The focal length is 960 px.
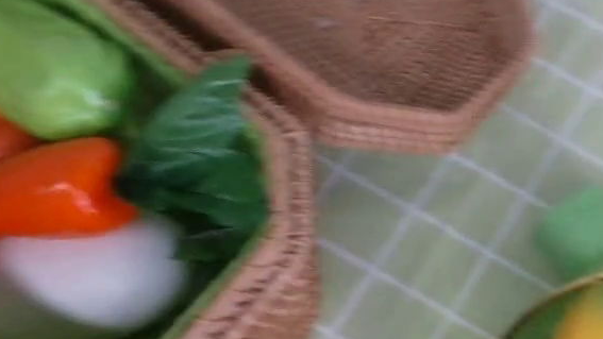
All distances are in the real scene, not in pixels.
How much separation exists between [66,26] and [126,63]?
0.033m

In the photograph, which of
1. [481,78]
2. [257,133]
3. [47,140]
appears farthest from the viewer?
[481,78]

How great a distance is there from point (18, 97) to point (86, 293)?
9.0 cm

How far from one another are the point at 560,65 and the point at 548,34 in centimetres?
2.2

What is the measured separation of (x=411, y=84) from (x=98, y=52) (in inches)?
6.31

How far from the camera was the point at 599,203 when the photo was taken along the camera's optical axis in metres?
0.487

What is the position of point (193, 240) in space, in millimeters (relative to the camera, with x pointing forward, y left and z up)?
(418, 45, -30)

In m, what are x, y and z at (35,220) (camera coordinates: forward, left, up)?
(0.405, 0.105, -0.021)

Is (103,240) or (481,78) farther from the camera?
(481,78)

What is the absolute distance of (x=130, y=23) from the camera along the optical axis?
430mm

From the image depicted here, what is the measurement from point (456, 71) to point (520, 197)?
7.9 cm

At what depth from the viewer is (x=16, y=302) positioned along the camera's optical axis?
413mm

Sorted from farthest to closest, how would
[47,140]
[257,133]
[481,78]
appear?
[481,78]
[47,140]
[257,133]

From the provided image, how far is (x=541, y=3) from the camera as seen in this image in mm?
579

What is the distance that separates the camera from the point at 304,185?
0.389 meters

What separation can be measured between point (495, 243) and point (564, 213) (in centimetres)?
4.3

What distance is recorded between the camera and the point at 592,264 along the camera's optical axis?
0.482 meters

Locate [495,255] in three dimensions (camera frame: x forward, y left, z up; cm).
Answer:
(50.8, -10.3, -4.6)

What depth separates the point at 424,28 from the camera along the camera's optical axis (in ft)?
1.715

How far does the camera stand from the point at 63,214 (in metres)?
0.401

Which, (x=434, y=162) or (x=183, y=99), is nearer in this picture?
(x=183, y=99)

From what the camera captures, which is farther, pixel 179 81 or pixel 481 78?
pixel 481 78

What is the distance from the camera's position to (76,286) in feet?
1.349
